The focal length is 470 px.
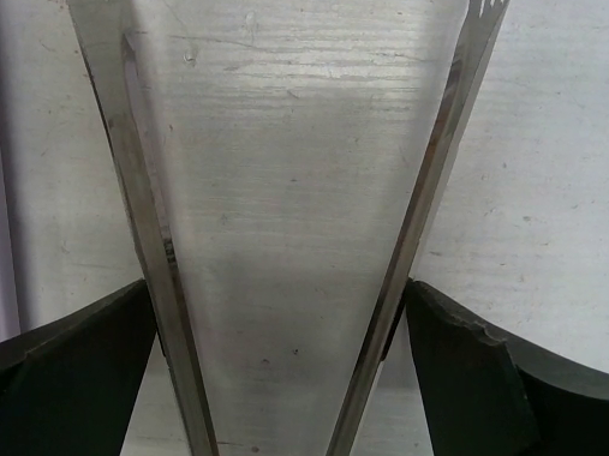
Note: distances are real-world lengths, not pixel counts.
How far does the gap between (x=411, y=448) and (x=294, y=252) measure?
0.08m

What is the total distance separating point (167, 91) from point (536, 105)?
4.24 inches

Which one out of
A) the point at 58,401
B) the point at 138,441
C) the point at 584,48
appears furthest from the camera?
the point at 138,441

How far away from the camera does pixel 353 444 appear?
163 mm

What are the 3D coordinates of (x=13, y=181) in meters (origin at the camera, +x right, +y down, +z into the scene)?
(-0.091, -0.014, 0.146)

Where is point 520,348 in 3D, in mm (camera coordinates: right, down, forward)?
(43, 24, 93)

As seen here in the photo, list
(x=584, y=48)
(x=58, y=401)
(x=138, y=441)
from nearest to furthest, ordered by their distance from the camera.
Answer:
(x=58, y=401) < (x=584, y=48) < (x=138, y=441)

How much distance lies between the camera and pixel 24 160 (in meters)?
0.14

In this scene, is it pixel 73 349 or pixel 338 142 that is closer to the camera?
pixel 73 349

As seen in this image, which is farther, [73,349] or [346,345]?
[346,345]

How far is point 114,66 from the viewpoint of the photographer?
5.41 inches

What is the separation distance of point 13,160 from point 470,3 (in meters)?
0.14

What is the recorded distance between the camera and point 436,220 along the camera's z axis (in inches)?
5.71

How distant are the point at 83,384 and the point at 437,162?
11.1 cm

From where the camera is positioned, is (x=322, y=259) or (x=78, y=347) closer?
(x=78, y=347)

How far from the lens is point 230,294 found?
152mm

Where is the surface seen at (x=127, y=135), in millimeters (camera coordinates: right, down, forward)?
(-53, -28, 142)

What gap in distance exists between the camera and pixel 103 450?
111 mm

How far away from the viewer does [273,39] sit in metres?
0.14

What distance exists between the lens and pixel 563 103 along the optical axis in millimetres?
137

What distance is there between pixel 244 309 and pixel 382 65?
8.6cm

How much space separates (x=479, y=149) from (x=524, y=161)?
14mm

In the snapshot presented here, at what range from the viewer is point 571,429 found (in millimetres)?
61
